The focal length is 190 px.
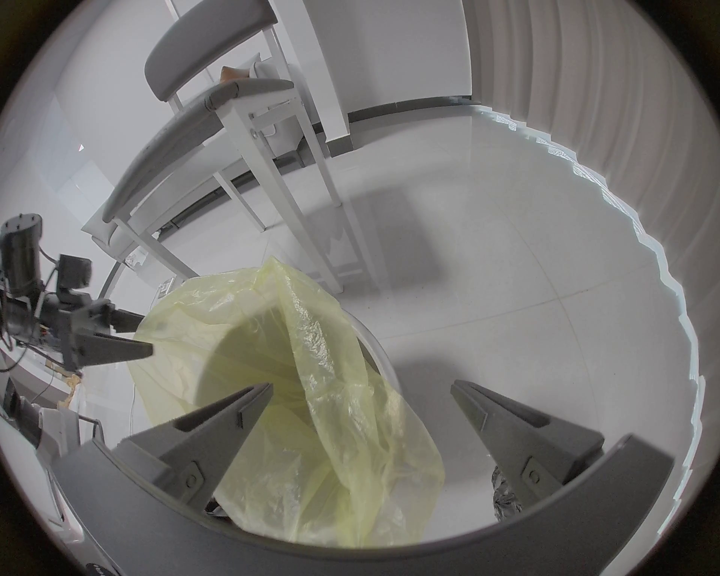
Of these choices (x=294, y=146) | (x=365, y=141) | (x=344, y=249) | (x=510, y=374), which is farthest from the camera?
(x=365, y=141)

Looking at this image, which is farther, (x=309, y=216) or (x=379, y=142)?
(x=379, y=142)

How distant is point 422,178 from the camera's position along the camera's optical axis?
2.128ft

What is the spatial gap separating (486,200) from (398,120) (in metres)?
1.143

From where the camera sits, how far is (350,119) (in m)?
1.301

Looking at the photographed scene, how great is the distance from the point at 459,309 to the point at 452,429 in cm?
23.3

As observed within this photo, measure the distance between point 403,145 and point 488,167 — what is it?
452 millimetres

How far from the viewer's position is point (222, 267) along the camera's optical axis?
69.3 cm

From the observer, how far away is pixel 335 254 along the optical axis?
0.549 metres

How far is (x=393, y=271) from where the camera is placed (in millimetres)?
468

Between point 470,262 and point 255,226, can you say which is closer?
point 470,262

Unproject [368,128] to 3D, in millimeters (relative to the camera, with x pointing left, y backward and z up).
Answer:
(-64, -1137, 1146)

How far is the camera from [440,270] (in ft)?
1.429

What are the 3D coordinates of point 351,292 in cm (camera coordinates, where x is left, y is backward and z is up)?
(2.1, -46.9, -0.8)

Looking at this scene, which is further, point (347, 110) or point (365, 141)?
point (347, 110)

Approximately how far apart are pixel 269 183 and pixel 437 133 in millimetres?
1116

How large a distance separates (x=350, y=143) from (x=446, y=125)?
0.640 m

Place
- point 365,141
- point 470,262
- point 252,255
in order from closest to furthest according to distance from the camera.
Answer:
point 470,262, point 252,255, point 365,141

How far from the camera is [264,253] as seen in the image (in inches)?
25.72

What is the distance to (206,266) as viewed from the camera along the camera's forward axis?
29.02 inches

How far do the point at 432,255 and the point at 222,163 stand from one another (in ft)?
1.504

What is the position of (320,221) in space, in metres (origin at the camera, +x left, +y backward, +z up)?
(0.140, -0.657, 0.241)

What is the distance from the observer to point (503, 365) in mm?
298
